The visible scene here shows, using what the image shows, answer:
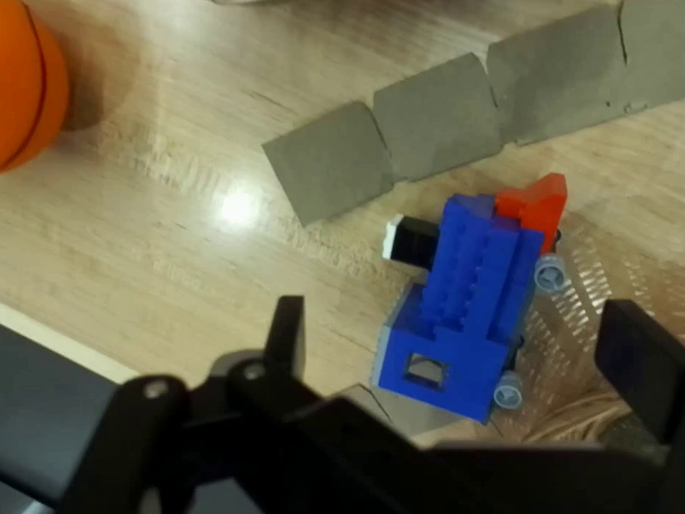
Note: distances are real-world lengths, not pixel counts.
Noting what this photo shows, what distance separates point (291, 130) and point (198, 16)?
2.58 inches

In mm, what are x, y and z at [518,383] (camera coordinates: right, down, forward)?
(72, 51, 218)

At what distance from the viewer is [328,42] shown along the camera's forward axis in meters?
0.238

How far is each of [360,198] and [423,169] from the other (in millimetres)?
33

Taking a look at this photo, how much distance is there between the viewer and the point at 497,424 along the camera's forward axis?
0.956 ft

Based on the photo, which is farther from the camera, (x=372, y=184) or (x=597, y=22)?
(x=372, y=184)

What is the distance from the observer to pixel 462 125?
234 mm

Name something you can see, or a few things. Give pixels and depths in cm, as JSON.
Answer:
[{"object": "blue brick toy", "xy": [467, 306], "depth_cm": 21.6}]

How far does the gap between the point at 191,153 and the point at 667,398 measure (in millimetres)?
233

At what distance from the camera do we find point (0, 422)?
201.2 cm

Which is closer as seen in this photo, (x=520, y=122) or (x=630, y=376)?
(x=630, y=376)

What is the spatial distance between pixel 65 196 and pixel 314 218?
15.2cm

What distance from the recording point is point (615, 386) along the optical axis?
0.485ft

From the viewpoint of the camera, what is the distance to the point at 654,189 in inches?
8.93

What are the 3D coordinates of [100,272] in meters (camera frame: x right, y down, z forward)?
(-0.144, 0.009, 0.323)

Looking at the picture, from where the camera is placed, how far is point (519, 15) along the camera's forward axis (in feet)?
0.706

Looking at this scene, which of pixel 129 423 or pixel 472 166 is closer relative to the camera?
pixel 129 423

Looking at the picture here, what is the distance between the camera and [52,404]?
74.42 inches
